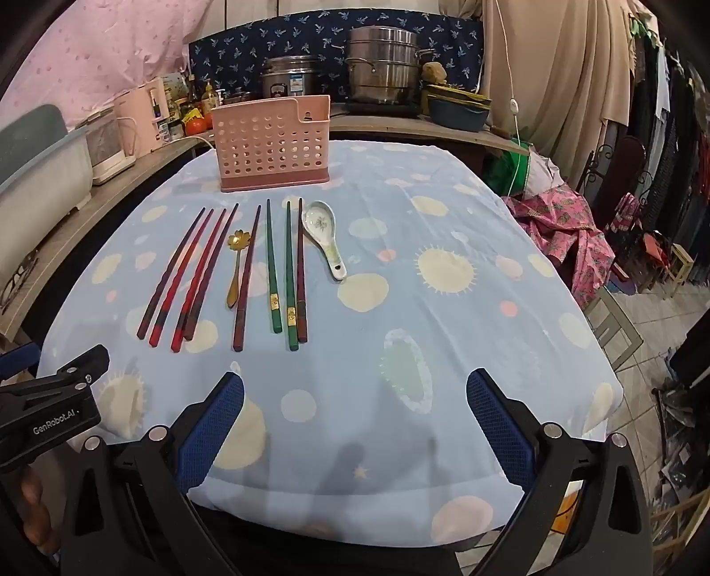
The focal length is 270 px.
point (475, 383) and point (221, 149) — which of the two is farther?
point (221, 149)

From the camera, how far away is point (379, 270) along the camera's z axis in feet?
0.900

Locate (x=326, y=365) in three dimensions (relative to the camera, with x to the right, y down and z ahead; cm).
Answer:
(-2.2, 5.0, 20.1)

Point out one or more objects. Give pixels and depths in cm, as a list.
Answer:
- gold flower spoon (233,292): 24.5 cm
- table (488,310): 24.3 cm
- white ceramic spoon (323,234): 31.1 cm
- pink perforated holder (270,142): 36.2 cm

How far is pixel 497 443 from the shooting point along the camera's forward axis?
0.263ft

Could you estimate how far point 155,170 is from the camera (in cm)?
47.1

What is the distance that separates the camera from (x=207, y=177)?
0.449 metres

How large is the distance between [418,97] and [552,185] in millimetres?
653

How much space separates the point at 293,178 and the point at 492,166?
85.4 centimetres

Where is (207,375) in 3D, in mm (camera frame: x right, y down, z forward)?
(-116, 61, 186)

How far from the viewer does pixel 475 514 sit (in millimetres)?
125

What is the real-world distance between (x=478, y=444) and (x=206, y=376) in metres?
0.207

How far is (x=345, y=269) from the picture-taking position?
262 mm

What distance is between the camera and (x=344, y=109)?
3.060 feet

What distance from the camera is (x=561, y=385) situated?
7.32 inches

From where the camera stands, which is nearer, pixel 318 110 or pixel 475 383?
pixel 475 383

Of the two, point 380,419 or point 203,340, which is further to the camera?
point 203,340

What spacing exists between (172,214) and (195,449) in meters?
0.424
